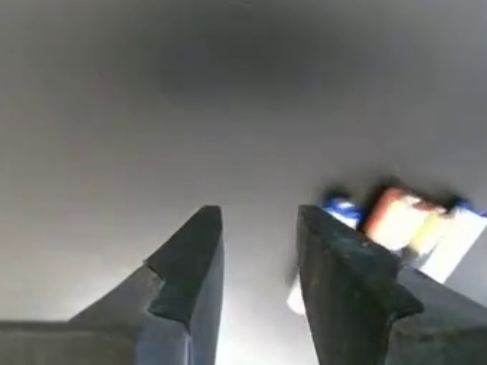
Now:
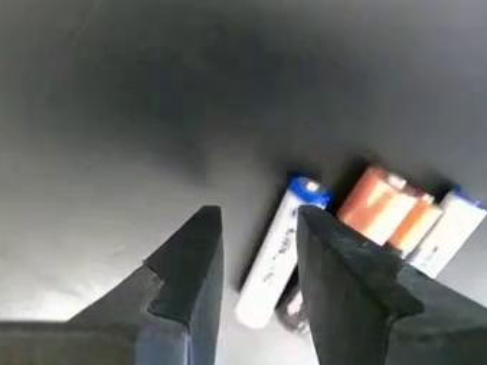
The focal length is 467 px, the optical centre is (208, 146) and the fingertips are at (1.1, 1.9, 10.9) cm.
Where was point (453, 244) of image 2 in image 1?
[460, 250]
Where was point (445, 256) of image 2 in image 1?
[453, 261]
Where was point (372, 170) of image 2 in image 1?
[392, 188]
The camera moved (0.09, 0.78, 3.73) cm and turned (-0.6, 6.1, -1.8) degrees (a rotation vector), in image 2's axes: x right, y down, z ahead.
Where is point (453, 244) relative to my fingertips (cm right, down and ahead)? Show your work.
In image 1: (460, 250)
Lens distortion: small
With the camera's turn undone = (460, 250) rotated by (0.6, -6.1, 1.8) degrees = (396, 247)
Parallax in x = 396 − 453 = -57 px
Pixels from centre = 396 − 208 = 188 px
Depth = (focal length × move right − pixels from centre × move ahead) / parallax = (467 × 0.09 − 188 × 3.73) / (-57) = (42.03 − 701.24) / (-57) = -659.21 / (-57) = 11.6 cm
Right of the camera = (x − centre x) × depth / focal length = (453 − 208) × 11.6 / 467 = 6.1 cm
Down from the camera = (y − centre y) × depth / focal length = (244 − 146) × 11.6 / 467 = 2.4 cm
Offset = (right, down, depth) − fingertips = (6.1, 2.4, 11.6) − (1.1, 1.9, 10.9) = (5.0, 0.5, 0.7) cm
Between the fingers? no
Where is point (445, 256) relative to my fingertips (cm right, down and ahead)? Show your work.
In image 1: (453, 261)
Lens distortion: small
With the camera's turn undone = (453, 261) rotated by (0.6, -6.1, 1.8) degrees = (389, 257)
Parallax in x = 389 − 445 = -56 px
Pixels from centre = 389 − 208 = 181 px
Depth = (focal length × move right − pixels from centre × move ahead) / parallax = (467 × 0.09 − 181 × 3.73) / (-56) = (42.03 − 675.13) / (-56) = -633.1 / (-56) = 11.3 cm
Right of the camera = (x − centre x) × depth / focal length = (445 − 208) × 11.3 / 467 = 5.7 cm
Down from the camera = (y − centre y) × depth / focal length = (256 − 146) × 11.3 / 467 = 2.7 cm
Offset = (right, down, depth) − fingertips = (5.7, 2.7, 11.3) − (1.1, 1.9, 10.9) = (4.6, 0.8, 0.4) cm
Between the fingers? maybe
